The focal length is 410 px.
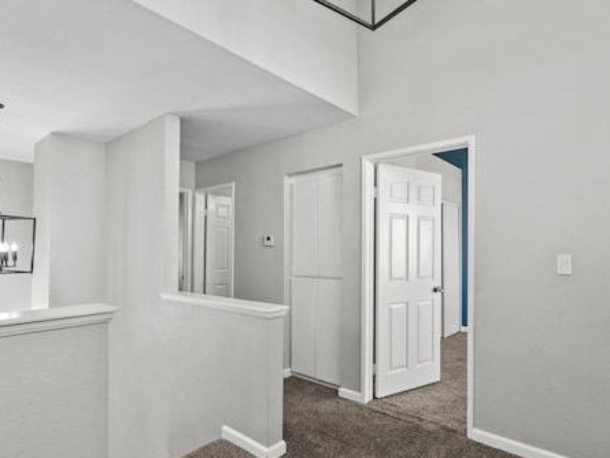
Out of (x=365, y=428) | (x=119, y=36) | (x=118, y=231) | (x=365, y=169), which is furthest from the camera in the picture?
(x=118, y=231)

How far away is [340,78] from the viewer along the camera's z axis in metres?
3.24

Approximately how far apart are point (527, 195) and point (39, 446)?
2665 mm

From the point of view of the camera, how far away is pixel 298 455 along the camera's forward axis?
7.74 feet

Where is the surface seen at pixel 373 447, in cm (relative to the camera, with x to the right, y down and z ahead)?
(43, 136, 247)

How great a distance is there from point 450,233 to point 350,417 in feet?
12.0

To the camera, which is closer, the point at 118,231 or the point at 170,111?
the point at 170,111

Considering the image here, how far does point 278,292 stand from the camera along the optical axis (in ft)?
13.5

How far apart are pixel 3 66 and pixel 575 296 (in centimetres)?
359

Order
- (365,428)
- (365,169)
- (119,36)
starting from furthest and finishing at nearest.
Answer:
1. (365,169)
2. (365,428)
3. (119,36)

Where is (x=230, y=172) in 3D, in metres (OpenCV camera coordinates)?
(-0.82, -0.63, 4.69)

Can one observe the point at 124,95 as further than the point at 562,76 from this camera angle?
Yes

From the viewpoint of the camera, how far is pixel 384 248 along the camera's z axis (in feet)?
11.0

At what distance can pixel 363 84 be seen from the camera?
3354mm

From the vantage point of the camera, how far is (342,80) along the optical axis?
3255mm

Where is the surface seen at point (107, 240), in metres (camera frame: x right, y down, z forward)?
(-2.07, 0.13, 4.40)

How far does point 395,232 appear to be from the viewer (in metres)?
3.44

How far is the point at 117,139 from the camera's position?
434cm

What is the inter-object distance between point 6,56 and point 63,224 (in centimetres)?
209

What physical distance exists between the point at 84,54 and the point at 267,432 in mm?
2401

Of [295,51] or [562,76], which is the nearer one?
[562,76]

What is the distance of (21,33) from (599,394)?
3.55 metres

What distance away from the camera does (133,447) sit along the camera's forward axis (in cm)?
372
